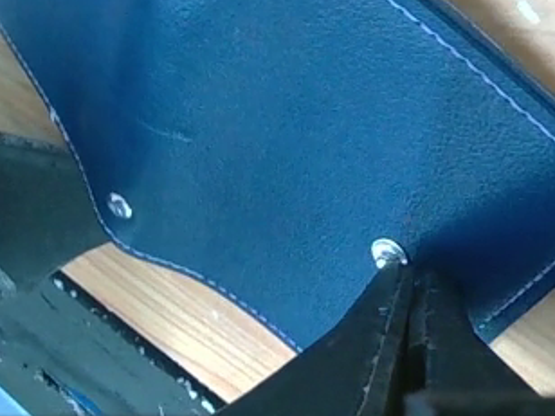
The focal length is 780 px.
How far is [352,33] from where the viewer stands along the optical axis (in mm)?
129

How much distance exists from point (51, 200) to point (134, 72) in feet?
0.198

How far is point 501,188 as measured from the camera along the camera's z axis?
122mm

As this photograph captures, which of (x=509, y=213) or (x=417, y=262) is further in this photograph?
(x=417, y=262)

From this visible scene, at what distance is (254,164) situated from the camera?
0.527ft

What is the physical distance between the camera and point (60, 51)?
191 mm

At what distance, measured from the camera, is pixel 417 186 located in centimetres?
13.5

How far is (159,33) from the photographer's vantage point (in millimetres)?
159

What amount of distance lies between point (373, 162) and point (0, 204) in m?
0.121

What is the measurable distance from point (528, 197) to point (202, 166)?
7.6cm

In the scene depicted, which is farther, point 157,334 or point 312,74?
point 157,334

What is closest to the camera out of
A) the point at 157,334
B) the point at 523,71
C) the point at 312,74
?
the point at 523,71

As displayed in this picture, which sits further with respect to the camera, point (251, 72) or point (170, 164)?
point (170, 164)

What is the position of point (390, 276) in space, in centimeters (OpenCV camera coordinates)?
(2.0, 1.2, 13.5)

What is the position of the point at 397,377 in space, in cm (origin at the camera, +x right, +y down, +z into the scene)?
(1.4, 2.0, 9.1)

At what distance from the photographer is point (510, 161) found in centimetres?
11.9

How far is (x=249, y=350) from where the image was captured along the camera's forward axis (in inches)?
8.81

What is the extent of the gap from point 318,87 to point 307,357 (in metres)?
0.057

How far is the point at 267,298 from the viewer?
0.179 meters

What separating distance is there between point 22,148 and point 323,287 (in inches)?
3.65

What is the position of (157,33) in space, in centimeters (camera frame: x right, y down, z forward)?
(-2.3, -3.4, 15.9)

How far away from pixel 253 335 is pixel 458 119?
0.114m

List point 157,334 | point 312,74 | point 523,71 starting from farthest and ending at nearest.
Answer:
point 157,334 → point 312,74 → point 523,71
